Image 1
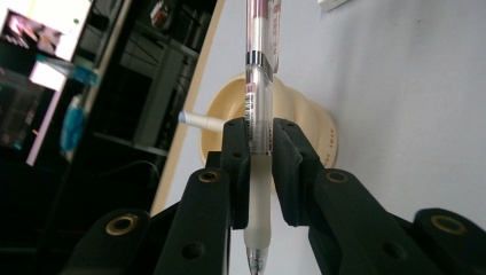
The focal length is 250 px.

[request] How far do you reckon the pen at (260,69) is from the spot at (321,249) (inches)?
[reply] approx. 2.5 in
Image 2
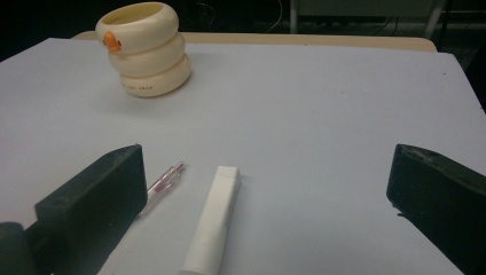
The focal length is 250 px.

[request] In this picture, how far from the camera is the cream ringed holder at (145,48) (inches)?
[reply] approx. 11.7 in
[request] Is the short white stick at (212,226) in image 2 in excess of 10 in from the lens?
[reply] no
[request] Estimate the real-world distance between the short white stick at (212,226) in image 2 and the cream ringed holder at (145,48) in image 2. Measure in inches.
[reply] approx. 9.0 in
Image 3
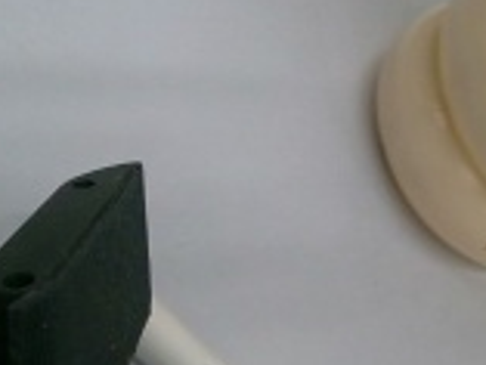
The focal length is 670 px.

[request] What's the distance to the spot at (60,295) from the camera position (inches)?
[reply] approx. 2.9 in
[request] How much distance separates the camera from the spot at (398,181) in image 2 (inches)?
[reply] approx. 3.2 in
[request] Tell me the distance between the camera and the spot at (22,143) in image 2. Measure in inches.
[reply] approx. 12.1 in
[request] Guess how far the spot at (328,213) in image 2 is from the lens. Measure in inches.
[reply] approx. 7.7 in
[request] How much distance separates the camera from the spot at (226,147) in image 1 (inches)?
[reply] approx. 3.2 in
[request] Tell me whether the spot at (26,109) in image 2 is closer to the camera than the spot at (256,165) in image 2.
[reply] no
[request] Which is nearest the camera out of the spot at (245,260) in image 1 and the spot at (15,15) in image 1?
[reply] the spot at (245,260) in image 1
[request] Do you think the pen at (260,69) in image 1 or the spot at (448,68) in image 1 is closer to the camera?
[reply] the pen at (260,69) in image 1
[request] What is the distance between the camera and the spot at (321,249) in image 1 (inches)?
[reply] approx. 2.7 in
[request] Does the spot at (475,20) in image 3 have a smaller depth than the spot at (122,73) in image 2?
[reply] yes
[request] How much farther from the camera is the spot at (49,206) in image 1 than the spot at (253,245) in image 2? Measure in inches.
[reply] 47.7 in
